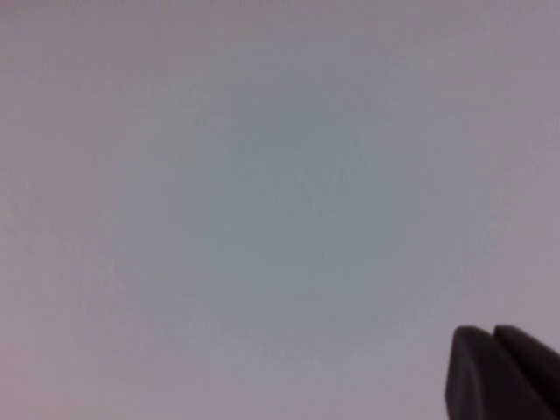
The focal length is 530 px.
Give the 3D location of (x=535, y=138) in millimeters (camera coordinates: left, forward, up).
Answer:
(-220, 448, 67)

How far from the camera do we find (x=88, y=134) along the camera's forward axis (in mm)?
472

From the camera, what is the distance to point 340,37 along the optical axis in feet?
1.498

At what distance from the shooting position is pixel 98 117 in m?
0.471

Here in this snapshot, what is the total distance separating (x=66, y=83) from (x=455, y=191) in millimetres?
352

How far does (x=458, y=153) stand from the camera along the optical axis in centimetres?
45.4

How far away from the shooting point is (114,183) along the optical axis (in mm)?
472

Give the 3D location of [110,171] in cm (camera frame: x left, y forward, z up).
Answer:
(14.4, 47.1, 4.2)

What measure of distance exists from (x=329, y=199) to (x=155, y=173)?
15.5 cm

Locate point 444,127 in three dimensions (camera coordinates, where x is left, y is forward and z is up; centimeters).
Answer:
(-14.6, 45.4, 7.8)

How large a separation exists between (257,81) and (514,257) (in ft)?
0.876

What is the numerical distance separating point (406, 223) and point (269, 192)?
0.122 meters

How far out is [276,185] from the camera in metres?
0.463

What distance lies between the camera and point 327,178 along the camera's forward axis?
1.509 ft

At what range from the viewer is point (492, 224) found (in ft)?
1.490

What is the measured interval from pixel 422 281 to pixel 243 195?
17.2 centimetres

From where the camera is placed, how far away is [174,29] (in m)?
0.465

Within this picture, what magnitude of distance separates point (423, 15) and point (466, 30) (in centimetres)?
3.9
